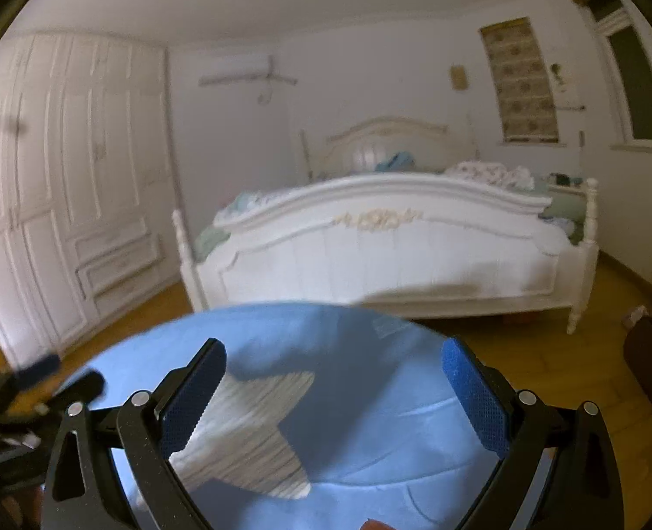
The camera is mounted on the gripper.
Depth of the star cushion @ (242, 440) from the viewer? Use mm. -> 190
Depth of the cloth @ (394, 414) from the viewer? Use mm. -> 198
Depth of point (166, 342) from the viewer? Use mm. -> 342
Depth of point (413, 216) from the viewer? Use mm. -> 918
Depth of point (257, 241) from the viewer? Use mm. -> 1105
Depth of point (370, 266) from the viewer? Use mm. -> 1033
